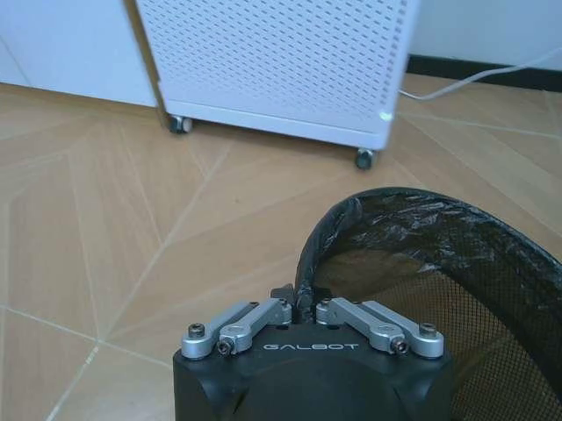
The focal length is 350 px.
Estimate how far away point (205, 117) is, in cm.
85.2
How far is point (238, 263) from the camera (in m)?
0.652
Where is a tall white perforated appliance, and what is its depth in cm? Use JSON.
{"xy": [311, 69], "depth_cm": 67.6}
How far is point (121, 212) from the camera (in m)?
0.742
